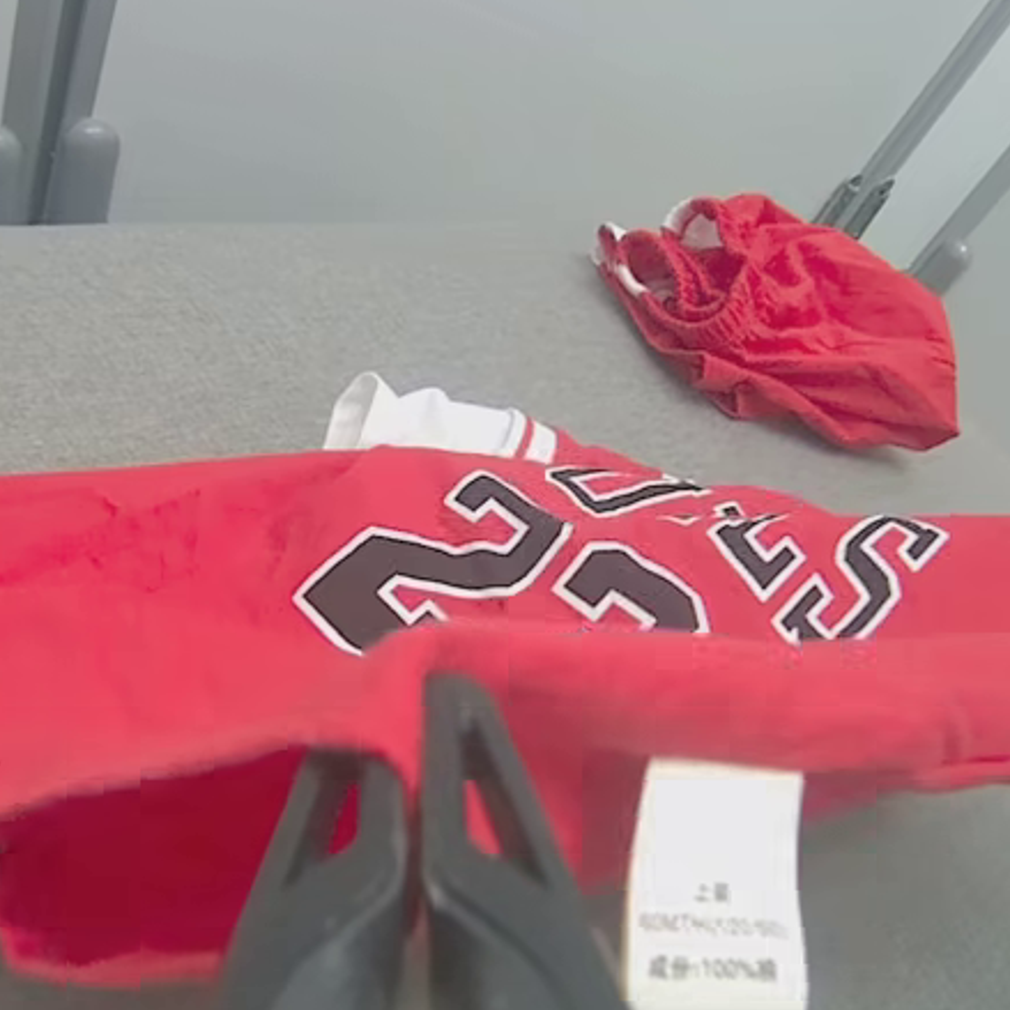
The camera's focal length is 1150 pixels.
- Estimate, in the real 3D scene, the distance from the white label at pixel [716, 907] to the red garment at pixel [797, 327]. [mm] Tell me briefly.
- 487 mm
- Need to know how long the red garment at pixel [797, 327] is before moving on. [mm] Answer in a sentence.
- I'd guess 198 mm.
- From the camera's point of view, which is nearer: the red garment at pixel [797, 327] or the white label? Tell me briefly.
- The white label, I think.
